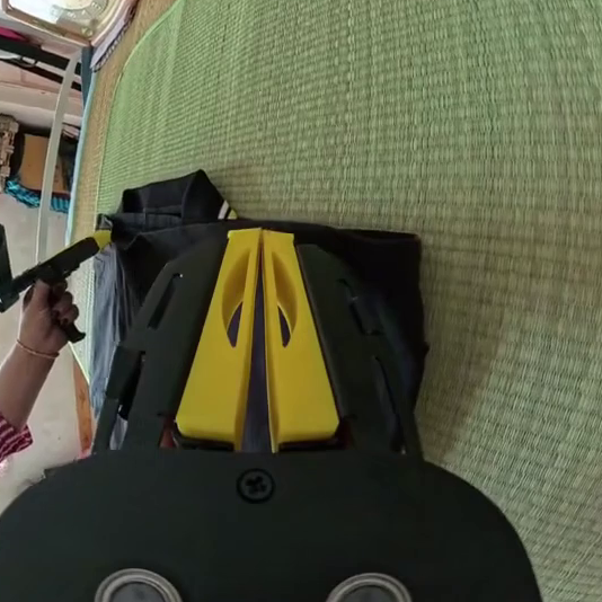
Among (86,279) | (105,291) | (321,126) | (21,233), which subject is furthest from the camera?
(21,233)

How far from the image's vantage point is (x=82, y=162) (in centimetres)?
92.4

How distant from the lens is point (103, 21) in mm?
681

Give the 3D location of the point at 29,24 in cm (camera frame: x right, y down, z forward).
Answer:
(-102.2, -101.8, 59.0)

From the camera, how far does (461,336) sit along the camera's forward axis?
0.652ft

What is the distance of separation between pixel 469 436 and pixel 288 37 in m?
0.401

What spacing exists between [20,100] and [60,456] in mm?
4656

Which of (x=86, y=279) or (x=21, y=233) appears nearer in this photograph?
(x=86, y=279)

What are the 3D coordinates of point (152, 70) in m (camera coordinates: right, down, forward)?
(-0.307, -0.480, 0.501)

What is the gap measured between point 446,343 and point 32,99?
9.907 feet

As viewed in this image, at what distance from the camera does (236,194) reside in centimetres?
34.0

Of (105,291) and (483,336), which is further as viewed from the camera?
(105,291)

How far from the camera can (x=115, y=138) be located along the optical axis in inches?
26.10

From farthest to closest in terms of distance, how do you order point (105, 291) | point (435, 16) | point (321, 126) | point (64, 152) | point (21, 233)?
point (21, 233) > point (64, 152) > point (105, 291) > point (321, 126) > point (435, 16)

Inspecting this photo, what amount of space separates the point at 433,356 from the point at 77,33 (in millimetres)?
1537

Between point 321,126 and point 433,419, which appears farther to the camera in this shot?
point 321,126

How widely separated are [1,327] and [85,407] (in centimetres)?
150.2

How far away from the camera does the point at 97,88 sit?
842mm

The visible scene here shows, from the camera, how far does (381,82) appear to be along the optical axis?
21.3cm

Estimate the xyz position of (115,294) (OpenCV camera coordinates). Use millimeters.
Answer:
(-381, -2, 585)

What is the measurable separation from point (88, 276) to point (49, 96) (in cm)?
220.3

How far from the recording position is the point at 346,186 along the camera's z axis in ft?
0.811

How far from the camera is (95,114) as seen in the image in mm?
842
